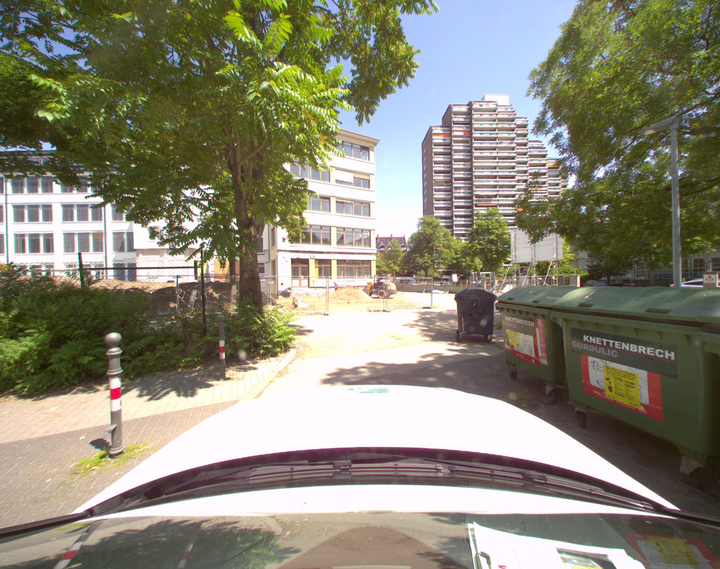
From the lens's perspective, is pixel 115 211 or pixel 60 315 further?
pixel 115 211

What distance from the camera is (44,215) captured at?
3690cm

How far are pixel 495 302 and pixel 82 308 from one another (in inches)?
274

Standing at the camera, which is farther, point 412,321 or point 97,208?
point 412,321

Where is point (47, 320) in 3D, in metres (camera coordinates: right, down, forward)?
(-4.91, 0.57, 4.16)

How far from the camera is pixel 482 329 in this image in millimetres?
7052

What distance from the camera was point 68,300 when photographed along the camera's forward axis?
473cm

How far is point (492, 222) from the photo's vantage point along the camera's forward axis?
35.2 metres

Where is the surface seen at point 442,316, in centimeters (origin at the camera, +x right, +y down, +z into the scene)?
(370, 159, 1288)

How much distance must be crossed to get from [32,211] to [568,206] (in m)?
59.8

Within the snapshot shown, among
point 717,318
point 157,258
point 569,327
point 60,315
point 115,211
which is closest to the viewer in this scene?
point 717,318

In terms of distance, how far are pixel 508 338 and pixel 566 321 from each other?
1389 mm

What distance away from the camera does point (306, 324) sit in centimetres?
1105

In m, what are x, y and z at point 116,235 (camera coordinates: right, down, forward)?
(-34.03, -6.44, 36.93)

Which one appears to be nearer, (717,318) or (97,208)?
(717,318)

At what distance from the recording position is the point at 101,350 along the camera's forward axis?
14.3ft

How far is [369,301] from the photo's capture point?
79.2 feet

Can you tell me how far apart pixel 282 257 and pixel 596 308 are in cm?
3163

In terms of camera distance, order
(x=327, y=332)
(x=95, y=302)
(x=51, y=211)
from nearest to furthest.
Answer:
1. (x=95, y=302)
2. (x=327, y=332)
3. (x=51, y=211)

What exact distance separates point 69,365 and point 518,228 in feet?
42.7

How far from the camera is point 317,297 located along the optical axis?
91.8 ft

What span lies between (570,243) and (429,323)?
8.74m

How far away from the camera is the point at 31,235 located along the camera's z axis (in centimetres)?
3694
